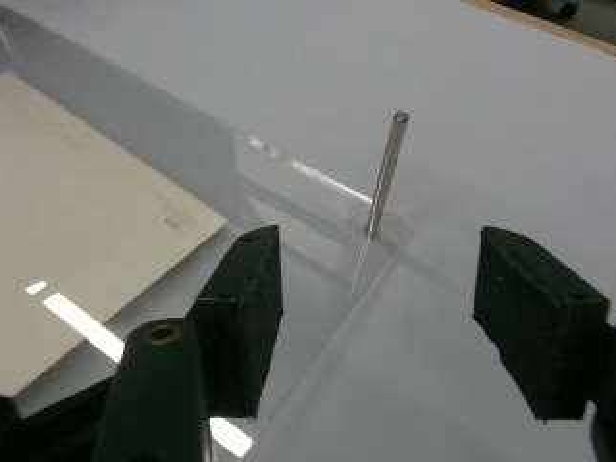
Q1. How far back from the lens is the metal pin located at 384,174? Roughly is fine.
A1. 174 millimeters

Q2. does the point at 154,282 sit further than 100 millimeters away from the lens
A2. Yes

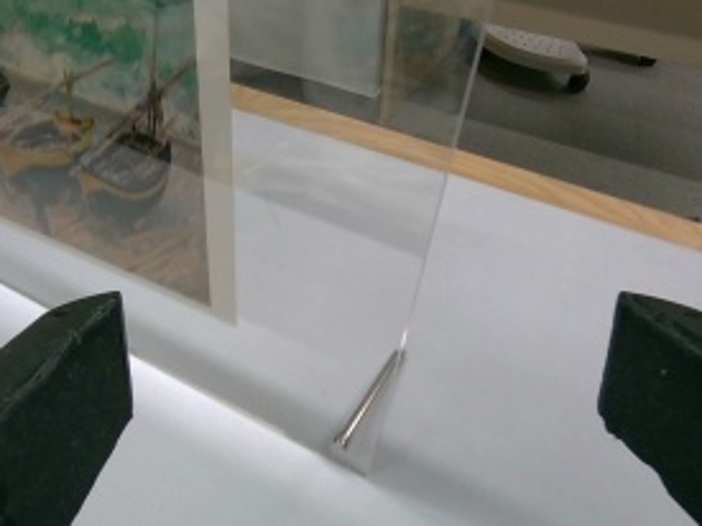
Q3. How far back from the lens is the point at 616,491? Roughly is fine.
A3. 242 millimeters

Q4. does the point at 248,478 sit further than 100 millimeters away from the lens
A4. Yes

